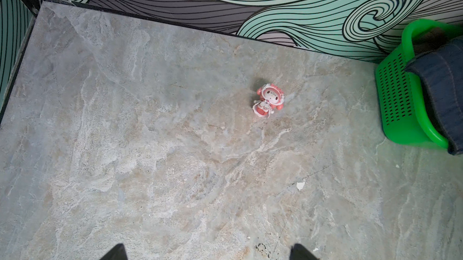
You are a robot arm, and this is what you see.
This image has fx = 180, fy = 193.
**Question:** how far do the fingers have to go forward to get to the small pink figurine at (268, 100)
(in cm)
**Answer:** 30.0 centimeters.

**Question:** In the picture from the camera on the wrist, what's the up/down difference between the small pink figurine at (268, 100) and the gripper's direction line? (in cm)
**Answer:** Up: 0.5 centimeters.

**Question:** What direction, left or right, puts the gripper in line with the small pink figurine at (268, 100)?
**Answer:** Right.

